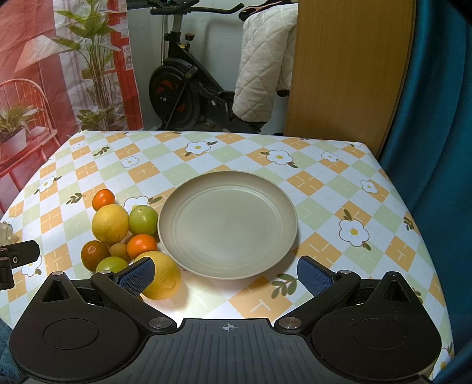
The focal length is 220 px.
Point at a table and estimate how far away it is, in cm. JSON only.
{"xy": [324, 183], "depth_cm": 38.8}
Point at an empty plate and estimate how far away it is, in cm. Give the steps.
Position in the image: (227, 224)
Endpoints: (158, 225), (298, 225)
Apparent span = 298 − 158 = 140 px
Actual span ≈ 19.2 cm
Distance = focal length × actual span ÷ apparent span = 220 × 19.2 ÷ 140 = 30.2 cm
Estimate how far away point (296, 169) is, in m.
0.42
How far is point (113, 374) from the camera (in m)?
0.03
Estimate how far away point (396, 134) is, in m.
0.43
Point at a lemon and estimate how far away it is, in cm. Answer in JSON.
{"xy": [164, 276], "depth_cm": 22.1}
